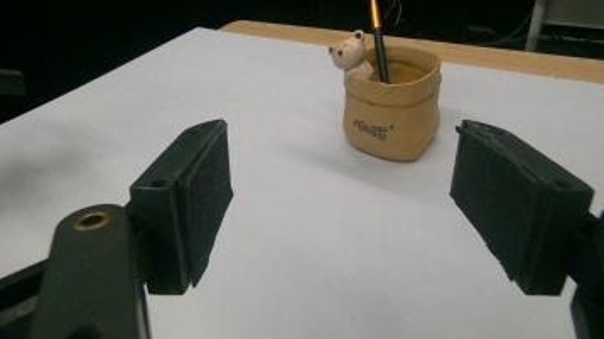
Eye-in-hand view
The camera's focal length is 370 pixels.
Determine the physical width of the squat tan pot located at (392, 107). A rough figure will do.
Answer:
around 8 cm
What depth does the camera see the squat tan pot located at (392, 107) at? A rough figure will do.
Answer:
around 28 cm
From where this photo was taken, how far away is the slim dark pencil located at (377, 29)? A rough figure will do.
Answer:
around 32 cm
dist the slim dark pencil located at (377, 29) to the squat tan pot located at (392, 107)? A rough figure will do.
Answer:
around 8 cm
